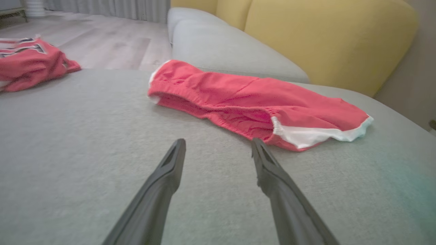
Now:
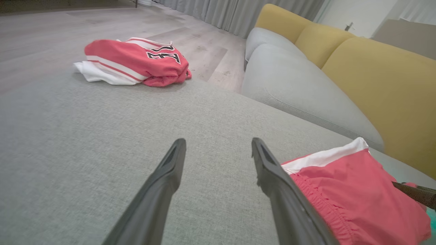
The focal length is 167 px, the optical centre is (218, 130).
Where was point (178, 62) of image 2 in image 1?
[43, 52]
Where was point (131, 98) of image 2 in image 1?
out of view
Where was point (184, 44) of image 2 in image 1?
[98, 45]
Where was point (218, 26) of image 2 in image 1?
[134, 18]
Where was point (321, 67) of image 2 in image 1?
[243, 29]
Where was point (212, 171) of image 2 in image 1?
[95, 154]
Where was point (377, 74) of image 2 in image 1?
[287, 18]
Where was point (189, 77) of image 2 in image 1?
[76, 69]
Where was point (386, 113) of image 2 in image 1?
[304, 50]
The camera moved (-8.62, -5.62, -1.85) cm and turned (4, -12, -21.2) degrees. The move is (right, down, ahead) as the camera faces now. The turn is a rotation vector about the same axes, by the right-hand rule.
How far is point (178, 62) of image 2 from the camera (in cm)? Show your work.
Same point in image 1: (43, 52)
Lens distortion: too large to triangulate
Depth by eye ≈ 33.3 cm
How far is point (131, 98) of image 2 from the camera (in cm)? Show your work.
Same point in image 1: out of view, so can't triangulate
Depth by eye ≈ 27.4 cm
